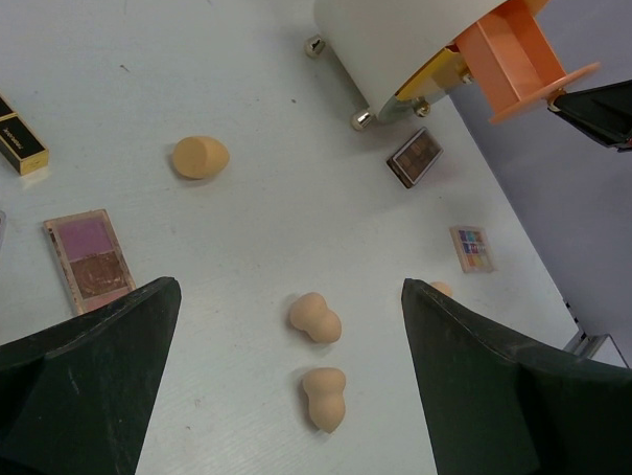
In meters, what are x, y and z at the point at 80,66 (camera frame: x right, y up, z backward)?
(-0.223, 0.162, -0.381)

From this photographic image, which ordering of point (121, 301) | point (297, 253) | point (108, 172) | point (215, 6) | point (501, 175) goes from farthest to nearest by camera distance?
point (501, 175), point (215, 6), point (297, 253), point (108, 172), point (121, 301)

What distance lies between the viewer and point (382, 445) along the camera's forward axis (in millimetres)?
409

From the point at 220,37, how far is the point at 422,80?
0.249 meters

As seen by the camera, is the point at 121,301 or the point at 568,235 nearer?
the point at 121,301

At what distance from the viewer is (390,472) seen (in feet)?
1.319

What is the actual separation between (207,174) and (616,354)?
0.784m

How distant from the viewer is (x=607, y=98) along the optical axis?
43.9cm

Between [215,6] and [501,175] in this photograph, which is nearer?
[215,6]

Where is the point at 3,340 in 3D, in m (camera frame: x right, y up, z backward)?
(-0.214, -0.071, -0.271)

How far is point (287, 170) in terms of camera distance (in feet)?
1.571

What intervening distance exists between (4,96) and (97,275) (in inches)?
6.78

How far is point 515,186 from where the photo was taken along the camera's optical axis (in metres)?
0.805

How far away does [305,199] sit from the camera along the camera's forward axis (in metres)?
0.476

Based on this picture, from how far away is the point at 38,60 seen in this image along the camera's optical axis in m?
0.360

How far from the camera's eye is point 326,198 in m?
0.496

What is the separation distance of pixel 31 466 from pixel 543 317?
2.407ft

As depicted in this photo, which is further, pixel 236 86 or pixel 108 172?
pixel 236 86

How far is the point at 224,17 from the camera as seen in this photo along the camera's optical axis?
517 millimetres

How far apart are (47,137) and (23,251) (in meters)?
0.104

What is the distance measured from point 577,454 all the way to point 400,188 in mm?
542

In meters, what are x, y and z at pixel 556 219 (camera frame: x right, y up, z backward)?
(0.445, 0.034, -0.768)

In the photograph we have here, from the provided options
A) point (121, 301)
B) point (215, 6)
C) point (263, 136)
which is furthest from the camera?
point (215, 6)
